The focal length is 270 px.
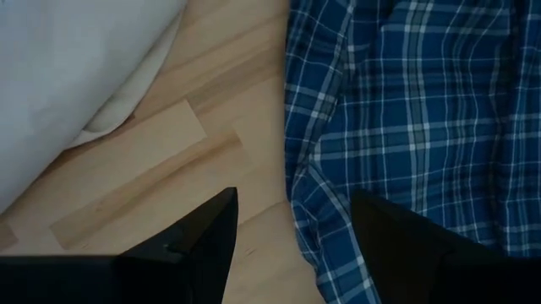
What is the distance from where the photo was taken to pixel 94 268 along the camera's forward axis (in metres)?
0.04

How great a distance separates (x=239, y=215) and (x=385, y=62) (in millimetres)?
198

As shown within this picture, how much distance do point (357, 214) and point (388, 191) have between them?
6.01 inches

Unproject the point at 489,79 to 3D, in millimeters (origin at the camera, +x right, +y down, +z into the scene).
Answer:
(204, -71, 254)

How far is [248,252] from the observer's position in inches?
11.21

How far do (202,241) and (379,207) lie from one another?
0.173 feet

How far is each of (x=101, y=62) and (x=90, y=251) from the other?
0.18 meters

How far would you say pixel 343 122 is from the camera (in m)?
0.22

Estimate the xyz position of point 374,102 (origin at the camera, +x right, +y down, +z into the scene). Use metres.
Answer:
(0.084, -0.044, 0.228)

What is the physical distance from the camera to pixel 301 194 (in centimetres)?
21.1

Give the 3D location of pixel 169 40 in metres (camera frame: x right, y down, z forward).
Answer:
(-0.099, -0.110, 0.262)

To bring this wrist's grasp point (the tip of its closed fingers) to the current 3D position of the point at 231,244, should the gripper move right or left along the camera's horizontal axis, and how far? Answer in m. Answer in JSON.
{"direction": "left", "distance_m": 0.025}

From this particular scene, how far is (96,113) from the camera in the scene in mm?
255

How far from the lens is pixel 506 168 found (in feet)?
0.81

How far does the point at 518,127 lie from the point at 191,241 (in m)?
0.31

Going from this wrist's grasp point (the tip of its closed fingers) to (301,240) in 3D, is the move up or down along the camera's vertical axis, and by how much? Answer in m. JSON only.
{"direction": "down", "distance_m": 0.052}

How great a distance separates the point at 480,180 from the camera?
263mm

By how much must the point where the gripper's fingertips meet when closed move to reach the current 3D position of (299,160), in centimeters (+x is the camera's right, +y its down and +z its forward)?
(1.3, -1.4, 12.6)

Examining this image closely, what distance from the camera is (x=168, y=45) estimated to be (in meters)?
0.26

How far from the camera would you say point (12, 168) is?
0.23 meters

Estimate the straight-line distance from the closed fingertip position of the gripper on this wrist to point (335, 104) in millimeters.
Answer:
142

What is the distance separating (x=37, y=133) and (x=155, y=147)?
0.09 meters
